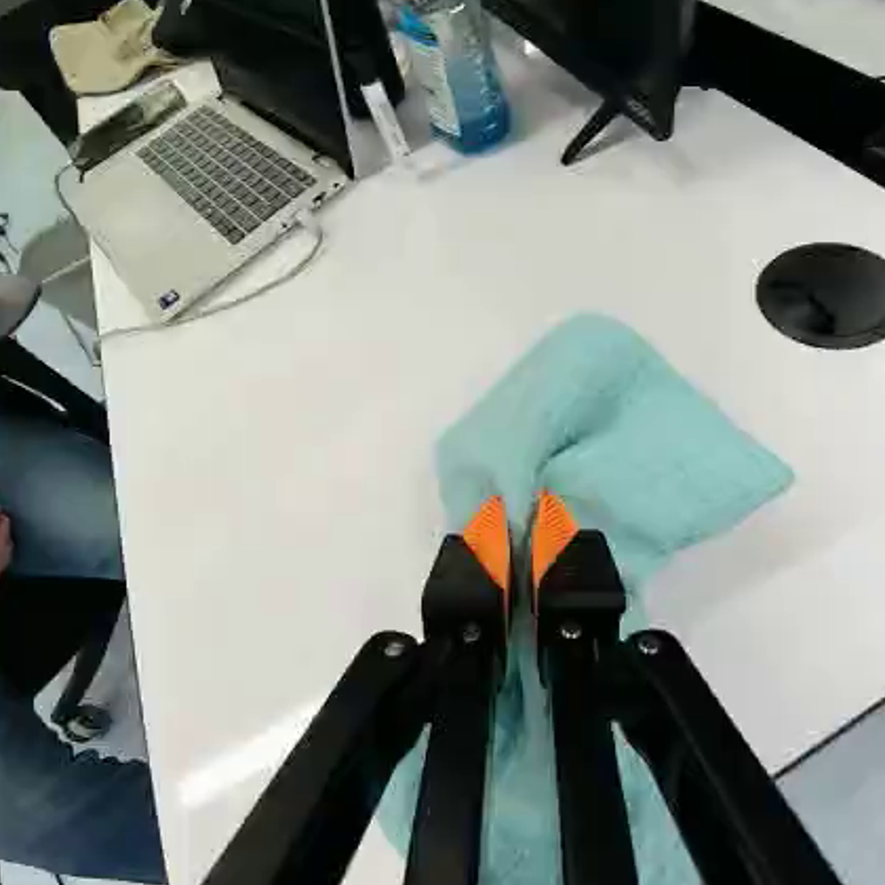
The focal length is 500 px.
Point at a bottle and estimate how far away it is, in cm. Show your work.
Location: (439, 11)
Opposite edges: (406, 36), (483, 14)
Span in the image = √((483 - 406)² + (36 - 14)²) = 80 px
True span ≈ 6.4 cm
Depth = focal length × true span / span in the image = 500 × 6.4 / 80 = 40.0 cm
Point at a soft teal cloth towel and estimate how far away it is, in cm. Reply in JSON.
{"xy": [593, 422], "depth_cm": 21.7}
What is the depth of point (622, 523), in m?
0.201
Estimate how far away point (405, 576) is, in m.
0.297
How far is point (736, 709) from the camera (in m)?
0.233
